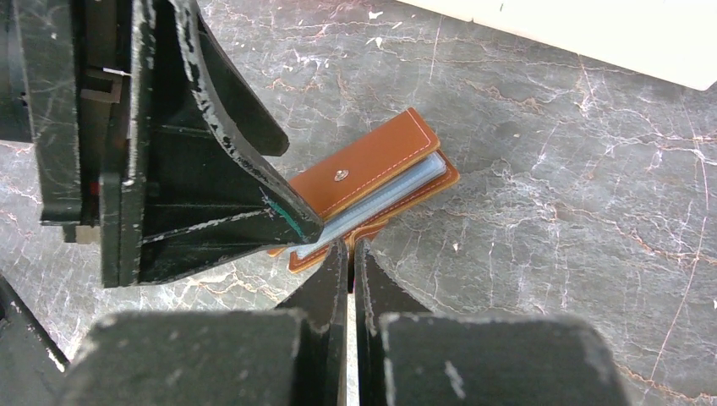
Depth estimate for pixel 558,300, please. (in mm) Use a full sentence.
The distance from the camera to pixel 558,300 is 187 millimetres.
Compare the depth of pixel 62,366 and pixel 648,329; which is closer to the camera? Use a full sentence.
Of pixel 62,366 and pixel 648,329, the shallower in depth is pixel 648,329.
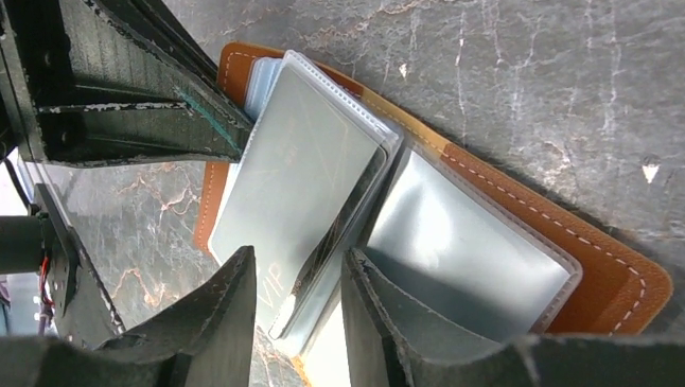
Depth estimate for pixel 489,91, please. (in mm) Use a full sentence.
The distance from the camera to pixel 489,91 is 125 millimetres.
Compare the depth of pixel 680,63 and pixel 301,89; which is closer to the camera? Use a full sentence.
Of pixel 680,63 and pixel 301,89, the shallower in depth is pixel 680,63.
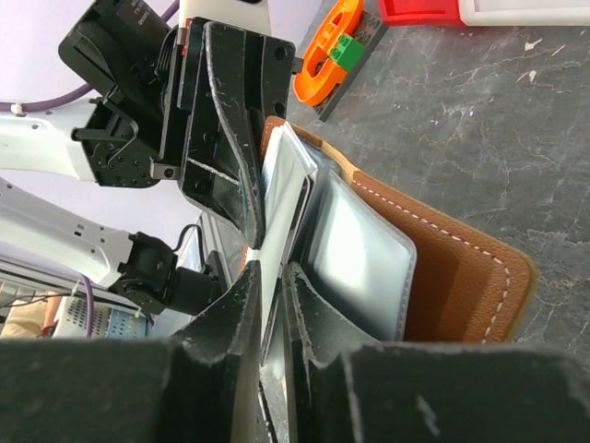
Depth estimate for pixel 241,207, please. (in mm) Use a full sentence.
The distance from the camera to pixel 241,207 is 203 millimetres.
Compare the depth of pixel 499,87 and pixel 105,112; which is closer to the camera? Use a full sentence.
Of pixel 499,87 and pixel 105,112, the shallower in depth is pixel 499,87.
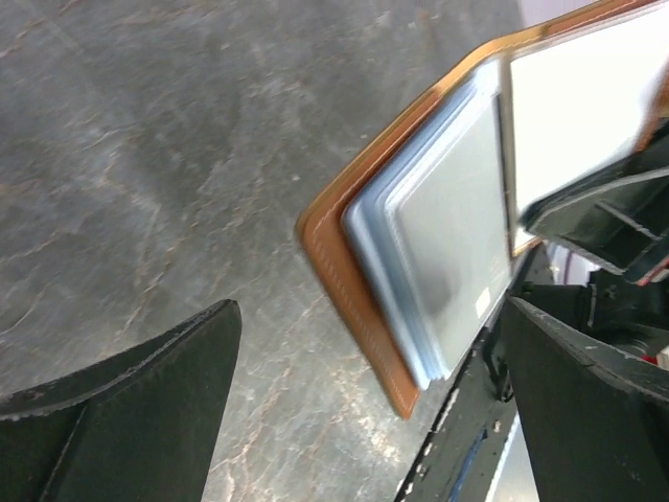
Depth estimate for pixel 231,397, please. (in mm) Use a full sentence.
The distance from the camera to pixel 231,397 is 224 millimetres.
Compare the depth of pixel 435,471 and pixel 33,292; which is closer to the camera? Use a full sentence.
Of pixel 435,471 and pixel 33,292, the shallower in depth is pixel 33,292.
